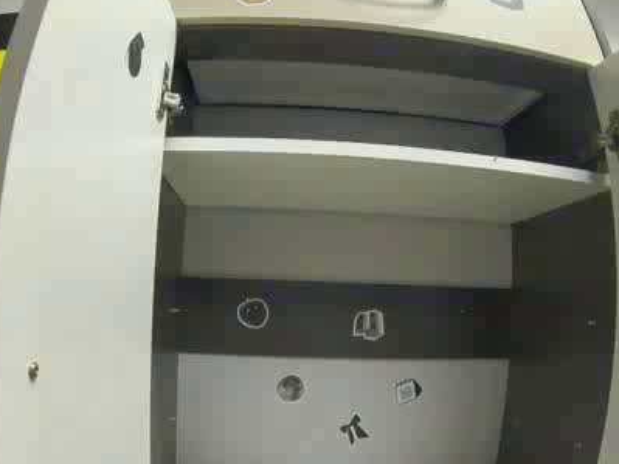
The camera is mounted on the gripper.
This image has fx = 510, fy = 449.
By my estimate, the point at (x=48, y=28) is eight inches from the camera.
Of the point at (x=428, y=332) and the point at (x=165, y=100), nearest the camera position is the point at (x=165, y=100).
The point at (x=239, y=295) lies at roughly twenty-six inches from the camera.
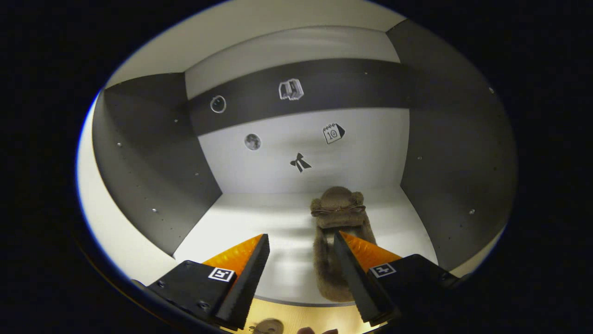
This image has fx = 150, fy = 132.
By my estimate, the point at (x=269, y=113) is eleven inches from the camera.
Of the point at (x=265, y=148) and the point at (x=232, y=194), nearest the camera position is the point at (x=265, y=148).
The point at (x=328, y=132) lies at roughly eleven inches from the camera.
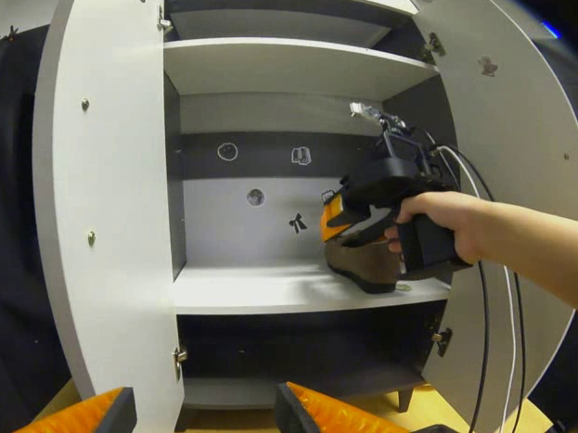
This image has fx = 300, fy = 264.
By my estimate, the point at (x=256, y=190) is twenty-five inches from the camera.
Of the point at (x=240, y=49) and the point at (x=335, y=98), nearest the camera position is the point at (x=240, y=49).
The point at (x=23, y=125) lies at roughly twenty-five inches from the camera.
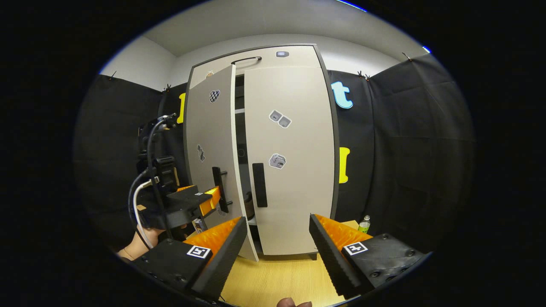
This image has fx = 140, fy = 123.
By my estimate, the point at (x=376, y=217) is thirty-four inches from the camera.
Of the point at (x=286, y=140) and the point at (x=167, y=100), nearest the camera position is the point at (x=286, y=140).
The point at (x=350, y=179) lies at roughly forty inches from the camera.
